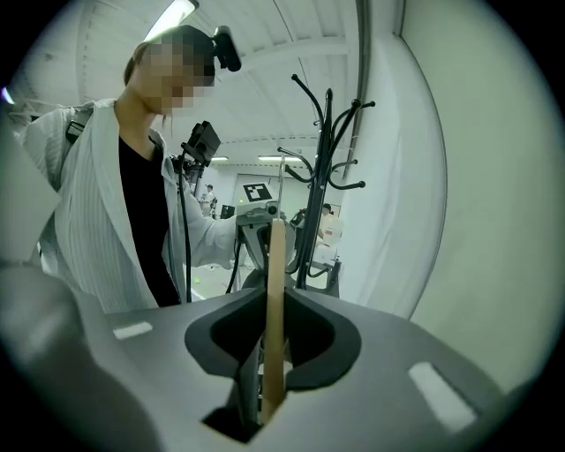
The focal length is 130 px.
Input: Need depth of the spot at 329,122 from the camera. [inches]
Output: Around 14.1 in.
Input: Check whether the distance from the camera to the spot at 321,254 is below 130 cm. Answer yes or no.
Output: no
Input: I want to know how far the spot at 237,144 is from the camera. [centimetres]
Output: It's about 325.6 cm away.
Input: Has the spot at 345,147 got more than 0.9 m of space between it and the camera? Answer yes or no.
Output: yes
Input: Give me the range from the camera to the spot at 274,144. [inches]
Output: Looks like 118.9 in.
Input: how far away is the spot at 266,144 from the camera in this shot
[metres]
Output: That's 3.089 m.
